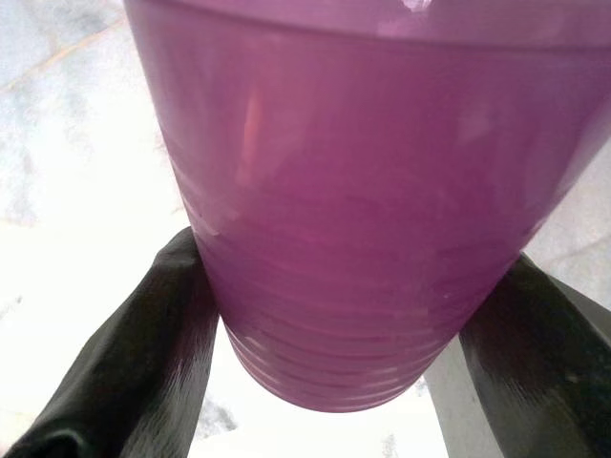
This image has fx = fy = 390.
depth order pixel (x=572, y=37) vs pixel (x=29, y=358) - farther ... pixel (x=29, y=358)
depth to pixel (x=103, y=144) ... 63.0 cm
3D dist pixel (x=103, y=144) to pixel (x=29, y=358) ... 38.0 cm
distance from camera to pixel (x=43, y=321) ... 63.3 cm
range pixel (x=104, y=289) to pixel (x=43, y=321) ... 11.8 cm
